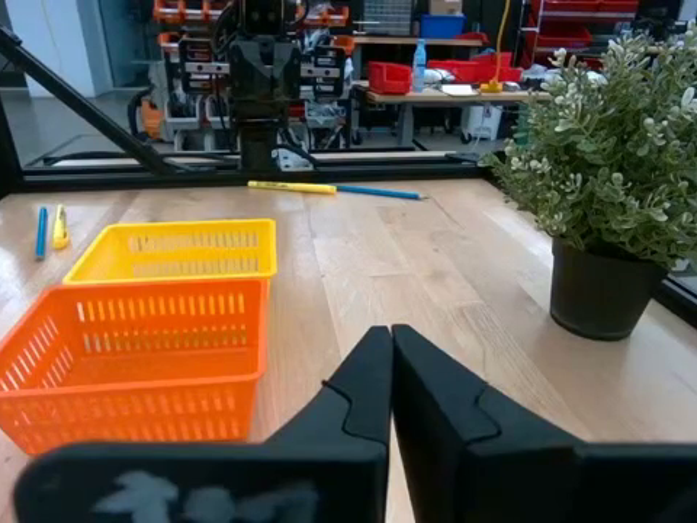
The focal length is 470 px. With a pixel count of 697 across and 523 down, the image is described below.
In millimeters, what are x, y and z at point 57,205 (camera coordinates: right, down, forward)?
(-393, -75, 622)

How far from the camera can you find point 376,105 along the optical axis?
7.633 feet

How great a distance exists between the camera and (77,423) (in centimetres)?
24.6

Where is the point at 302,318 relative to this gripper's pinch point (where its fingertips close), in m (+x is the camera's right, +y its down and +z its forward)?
(-0.048, 0.029, 0.285)

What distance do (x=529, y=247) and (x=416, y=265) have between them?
145mm

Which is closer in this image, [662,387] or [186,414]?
[186,414]

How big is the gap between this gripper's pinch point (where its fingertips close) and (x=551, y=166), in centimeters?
25.8

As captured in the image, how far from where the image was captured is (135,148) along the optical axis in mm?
666

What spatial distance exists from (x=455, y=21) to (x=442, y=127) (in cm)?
142.8

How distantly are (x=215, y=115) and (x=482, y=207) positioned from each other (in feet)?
5.961

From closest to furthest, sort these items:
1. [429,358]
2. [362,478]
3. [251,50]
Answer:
[362,478] < [429,358] < [251,50]

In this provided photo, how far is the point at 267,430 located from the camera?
28.5cm

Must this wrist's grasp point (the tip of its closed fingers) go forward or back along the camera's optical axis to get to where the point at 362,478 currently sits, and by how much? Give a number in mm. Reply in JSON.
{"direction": "back", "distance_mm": 75}

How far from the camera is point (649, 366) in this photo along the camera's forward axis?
13.82 inches

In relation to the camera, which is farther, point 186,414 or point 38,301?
point 38,301

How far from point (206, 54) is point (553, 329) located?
1.451 ft

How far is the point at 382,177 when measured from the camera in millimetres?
745

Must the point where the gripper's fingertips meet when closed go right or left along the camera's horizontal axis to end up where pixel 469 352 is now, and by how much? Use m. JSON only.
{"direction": "right", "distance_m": 0.084}

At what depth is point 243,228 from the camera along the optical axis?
17.65 inches

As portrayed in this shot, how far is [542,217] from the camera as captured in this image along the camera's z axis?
31.8cm

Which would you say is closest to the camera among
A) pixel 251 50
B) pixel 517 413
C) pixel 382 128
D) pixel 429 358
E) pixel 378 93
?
pixel 517 413

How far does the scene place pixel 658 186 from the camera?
285mm

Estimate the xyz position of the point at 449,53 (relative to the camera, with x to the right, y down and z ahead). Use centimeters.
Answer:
(78.0, -161.3, 363.1)

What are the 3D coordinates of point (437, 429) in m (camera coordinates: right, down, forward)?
(0.013, 0.024, 0.067)

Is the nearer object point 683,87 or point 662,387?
point 683,87

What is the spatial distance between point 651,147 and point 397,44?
3554 millimetres

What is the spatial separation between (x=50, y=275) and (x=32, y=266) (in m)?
0.035
